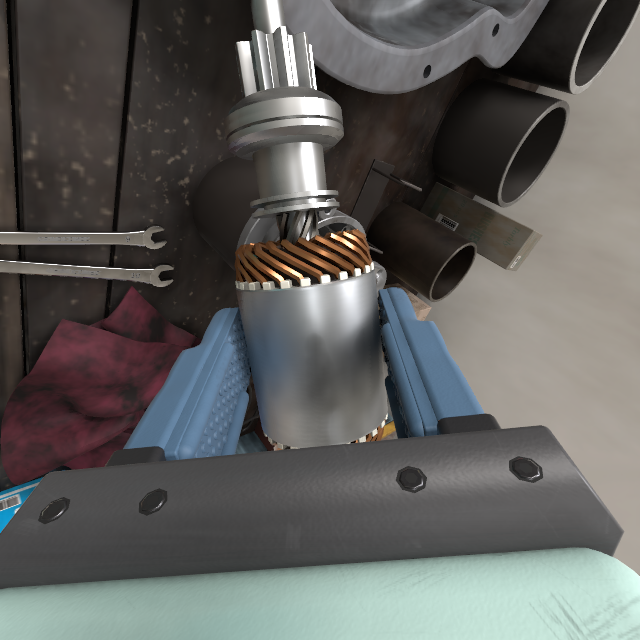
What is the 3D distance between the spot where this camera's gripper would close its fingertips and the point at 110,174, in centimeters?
19.8

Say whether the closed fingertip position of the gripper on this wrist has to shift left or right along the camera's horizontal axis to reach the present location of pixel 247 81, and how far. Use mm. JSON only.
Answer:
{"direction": "left", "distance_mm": 22}

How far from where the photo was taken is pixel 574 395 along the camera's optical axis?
55.1 centimetres

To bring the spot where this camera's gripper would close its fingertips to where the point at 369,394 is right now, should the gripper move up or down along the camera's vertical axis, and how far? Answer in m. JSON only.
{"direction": "down", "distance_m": 0.025}

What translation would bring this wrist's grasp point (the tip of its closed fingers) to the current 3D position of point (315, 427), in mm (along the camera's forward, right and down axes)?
(-22, 1, 36)

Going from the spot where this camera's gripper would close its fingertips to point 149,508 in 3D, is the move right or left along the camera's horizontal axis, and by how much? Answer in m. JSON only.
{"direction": "left", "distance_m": 0.025}

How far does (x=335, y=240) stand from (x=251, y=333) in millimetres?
46

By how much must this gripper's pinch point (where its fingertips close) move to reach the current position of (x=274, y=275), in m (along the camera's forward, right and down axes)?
(-0.033, -0.012, -0.018)

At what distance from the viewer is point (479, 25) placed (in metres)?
0.305

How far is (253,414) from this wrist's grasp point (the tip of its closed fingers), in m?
0.463

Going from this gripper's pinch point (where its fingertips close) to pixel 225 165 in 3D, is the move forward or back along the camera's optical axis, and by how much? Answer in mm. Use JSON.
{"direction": "forward", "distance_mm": 133}

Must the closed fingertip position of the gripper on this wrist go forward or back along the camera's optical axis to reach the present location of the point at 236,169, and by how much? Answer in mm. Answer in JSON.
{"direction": "forward", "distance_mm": 127}

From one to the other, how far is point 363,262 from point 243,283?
0.145 feet

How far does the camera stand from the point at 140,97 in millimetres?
232

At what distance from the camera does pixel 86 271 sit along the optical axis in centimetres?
27.1

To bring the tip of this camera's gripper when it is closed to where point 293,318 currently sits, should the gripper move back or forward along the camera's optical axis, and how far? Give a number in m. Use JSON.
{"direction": "back", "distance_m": 0.032}

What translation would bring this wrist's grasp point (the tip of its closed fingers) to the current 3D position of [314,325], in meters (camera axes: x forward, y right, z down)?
(-0.031, 0.001, -0.001)

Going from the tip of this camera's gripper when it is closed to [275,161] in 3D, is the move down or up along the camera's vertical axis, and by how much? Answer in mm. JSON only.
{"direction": "up", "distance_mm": 58}

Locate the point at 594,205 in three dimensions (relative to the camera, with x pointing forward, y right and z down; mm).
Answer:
(508, 387, -162)

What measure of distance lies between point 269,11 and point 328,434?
0.146 metres
